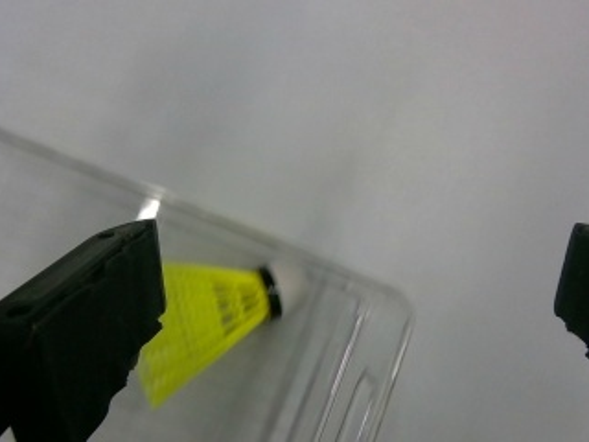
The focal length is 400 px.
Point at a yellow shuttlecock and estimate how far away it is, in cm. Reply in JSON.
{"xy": [223, 301], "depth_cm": 19.4}
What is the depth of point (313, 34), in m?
0.230
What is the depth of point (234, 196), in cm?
21.6
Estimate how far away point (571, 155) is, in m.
0.237
